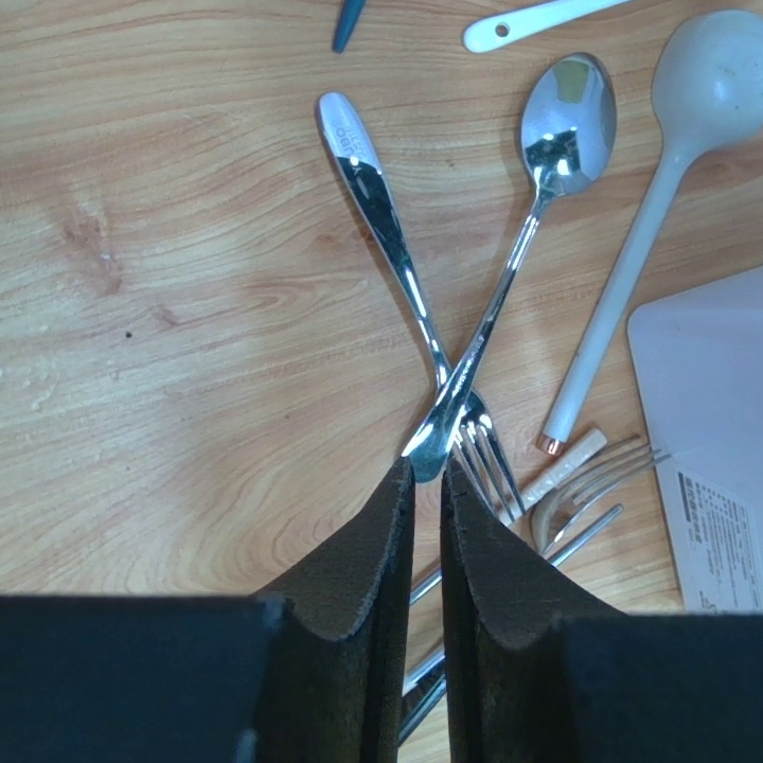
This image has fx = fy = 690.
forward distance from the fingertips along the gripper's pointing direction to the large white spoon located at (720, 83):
6.0 in
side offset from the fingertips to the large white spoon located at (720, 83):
3.9 in to the right
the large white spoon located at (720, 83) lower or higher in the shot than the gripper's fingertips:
Higher
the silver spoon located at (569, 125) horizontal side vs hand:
Right
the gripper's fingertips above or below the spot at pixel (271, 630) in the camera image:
Above
